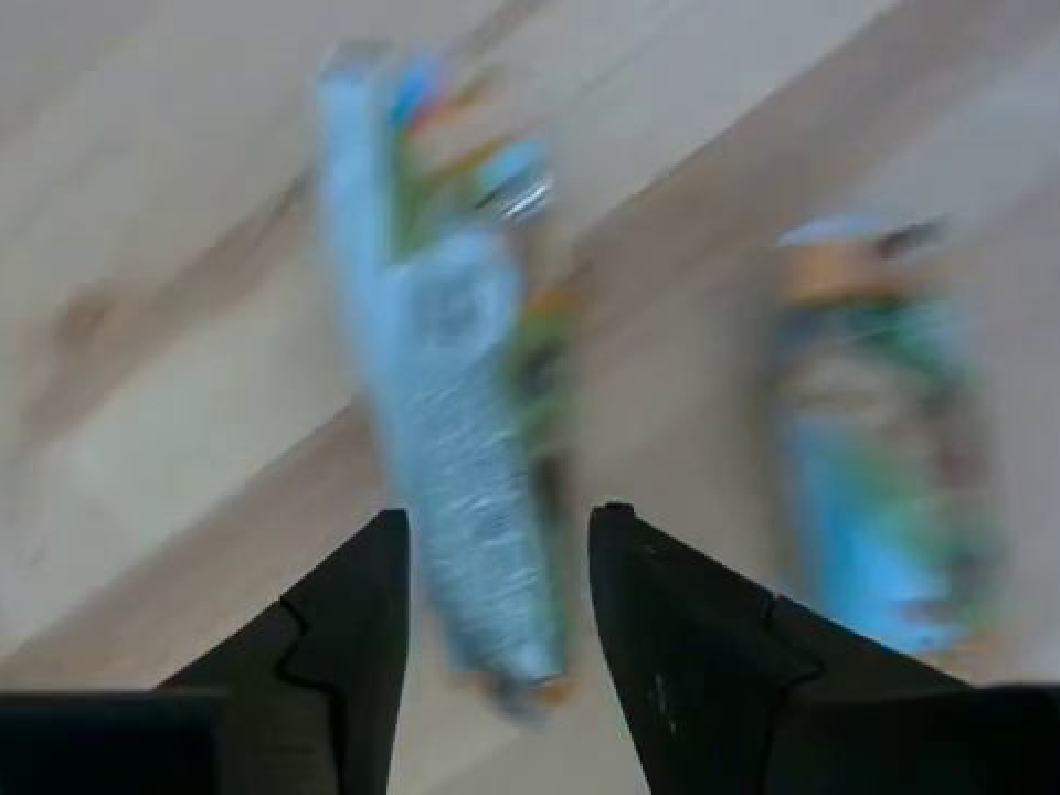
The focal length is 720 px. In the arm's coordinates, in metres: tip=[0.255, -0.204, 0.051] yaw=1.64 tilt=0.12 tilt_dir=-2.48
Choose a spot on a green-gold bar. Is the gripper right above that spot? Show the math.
Green-gold bar: pixel (875, 431)
Going straight down, the gripper lands at: (490, 451)
Gap right in the picture ~ 0.075 m
Gap up in the picture ~ 0.006 m
Picture right, in the arm's axes = (cos(yaw), sin(yaw)) = (cos(1.64), sin(1.64)) = (-0.069, 0.998)
Picture up, in the arm's axes = (-sin(yaw), cos(yaw)) = (-0.998, -0.069)
Move = gap right * picture right + gap up * picture up = 0.075 * (-0.069, 0.998) + 0.006 * (-0.998, -0.069) = (-0.011, 0.074) m
Target = tip + move = (0.255, -0.204) + (-0.011, 0.074) = (0.244, -0.130) m
Distance to move = sqrt((-0.011)**2 + 0.074**2) = 0.075 m
Lined up (within 0.02 m)? 0.075 >= 0.02, so no
